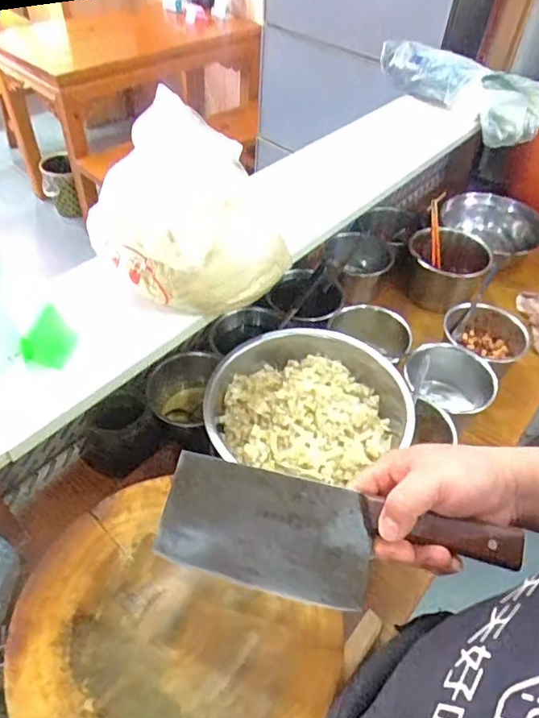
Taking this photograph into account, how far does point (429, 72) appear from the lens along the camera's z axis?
97.5 cm

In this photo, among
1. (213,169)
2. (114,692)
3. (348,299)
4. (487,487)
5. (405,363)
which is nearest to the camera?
(487,487)

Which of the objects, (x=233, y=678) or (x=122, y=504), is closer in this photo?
(x=233, y=678)

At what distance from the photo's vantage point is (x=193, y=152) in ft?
1.682

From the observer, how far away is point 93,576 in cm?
50.9

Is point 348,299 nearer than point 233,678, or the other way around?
point 233,678

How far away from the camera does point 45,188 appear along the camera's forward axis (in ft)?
7.120

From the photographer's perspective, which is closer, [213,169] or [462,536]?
[462,536]

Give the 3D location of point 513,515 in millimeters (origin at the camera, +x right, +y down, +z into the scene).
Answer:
(193, 123, 412)

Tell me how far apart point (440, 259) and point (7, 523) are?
82.3 centimetres

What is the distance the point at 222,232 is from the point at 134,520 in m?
0.317

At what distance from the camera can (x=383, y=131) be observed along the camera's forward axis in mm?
1077

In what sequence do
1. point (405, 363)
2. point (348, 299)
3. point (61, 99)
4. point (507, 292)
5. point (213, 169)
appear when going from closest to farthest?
point (213, 169), point (405, 363), point (348, 299), point (507, 292), point (61, 99)

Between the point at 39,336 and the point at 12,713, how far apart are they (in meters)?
0.333

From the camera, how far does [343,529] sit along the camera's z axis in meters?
0.420

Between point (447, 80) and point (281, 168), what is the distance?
365 millimetres

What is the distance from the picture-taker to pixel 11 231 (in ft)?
6.634

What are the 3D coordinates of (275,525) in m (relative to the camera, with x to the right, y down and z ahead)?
(0.005, 0.137, 0.432)

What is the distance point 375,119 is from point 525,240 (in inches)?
17.12

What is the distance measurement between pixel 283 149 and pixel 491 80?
813mm

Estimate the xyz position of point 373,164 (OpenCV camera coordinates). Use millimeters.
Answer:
(246, -459, 1235)

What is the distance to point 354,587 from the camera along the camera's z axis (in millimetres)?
408

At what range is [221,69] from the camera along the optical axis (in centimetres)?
227.0
